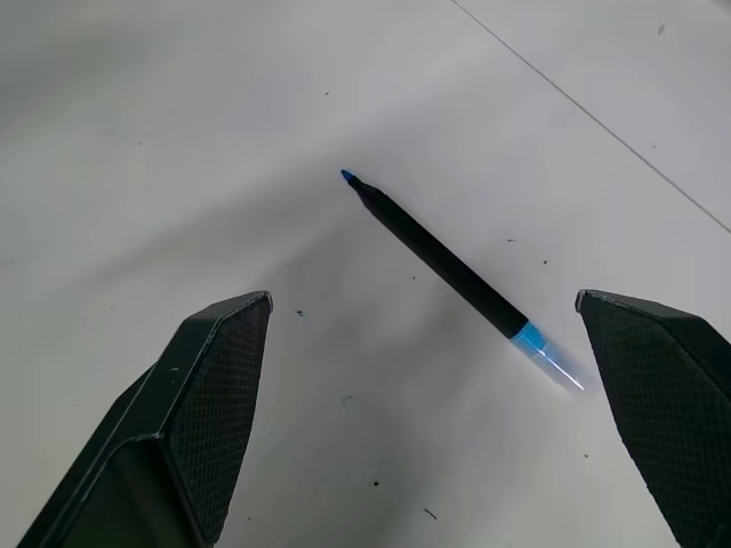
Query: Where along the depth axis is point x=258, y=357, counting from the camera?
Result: 0.095 metres
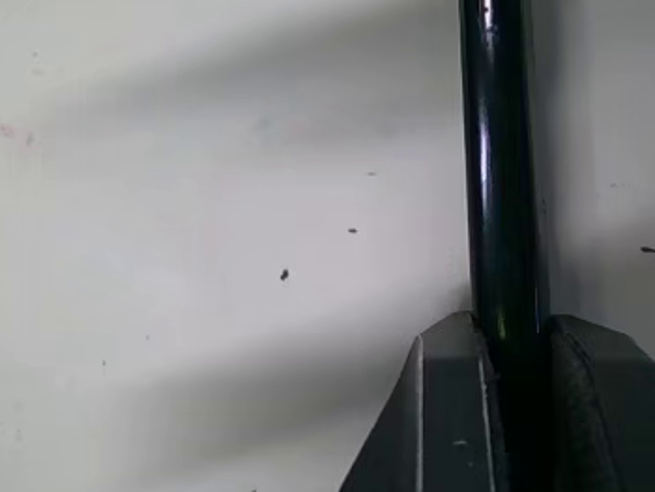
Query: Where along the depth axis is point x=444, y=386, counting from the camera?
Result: 0.074 metres
